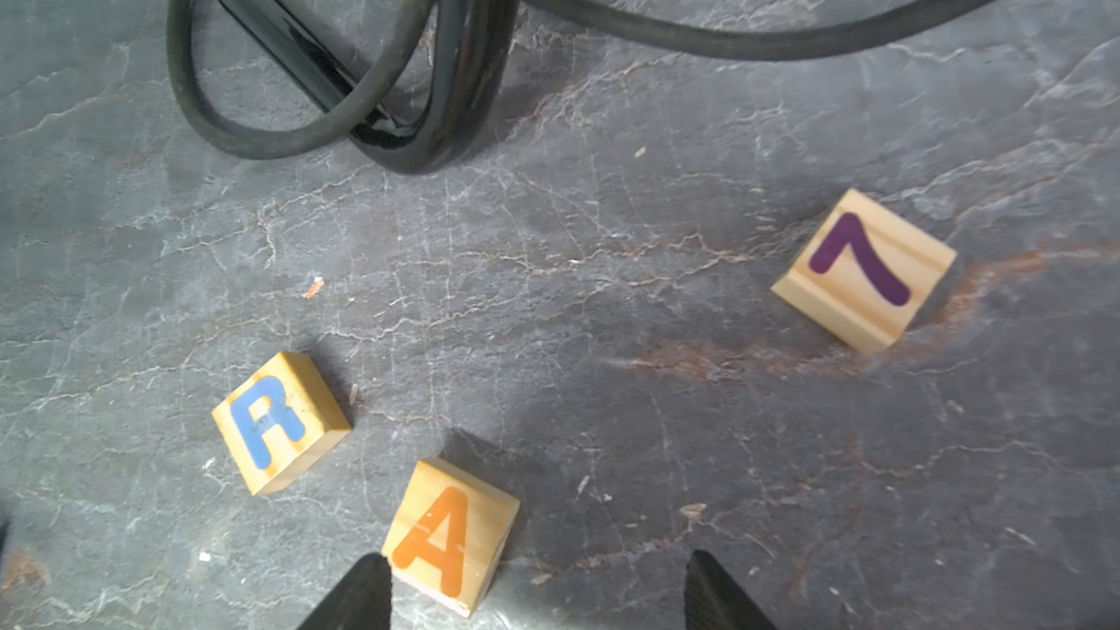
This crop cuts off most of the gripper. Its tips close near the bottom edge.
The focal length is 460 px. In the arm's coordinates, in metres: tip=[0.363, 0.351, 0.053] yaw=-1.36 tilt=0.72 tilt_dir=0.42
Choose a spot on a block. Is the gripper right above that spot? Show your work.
Block: pixel (864, 275)
Where the gripper would land: (565, 550)
Offset right in the picture ≈ 0.081 m
Offset up in the picture ≈ 0.070 m
Picture right, in the arm's axes = (cos(yaw), sin(yaw)) = (cos(-1.36), sin(-1.36)) = (0.209, -0.978)
Picture up, in the arm's axes = (-sin(yaw), cos(yaw)) = (0.978, 0.209)
Move = offset right × picture right + offset up × picture up = 0.081 × (0.209, -0.978) + 0.070 × (0.978, 0.209) = (0.085, -0.065) m
New position = tip + move = (0.363, 0.351) + (0.085, -0.065) = (0.448, 0.286) m
Distance to move = √(0.085² + (-0.065)²) = 0.107 m
Lined up (within 0.02 m)? 0.107 ≥ 0.02, so no
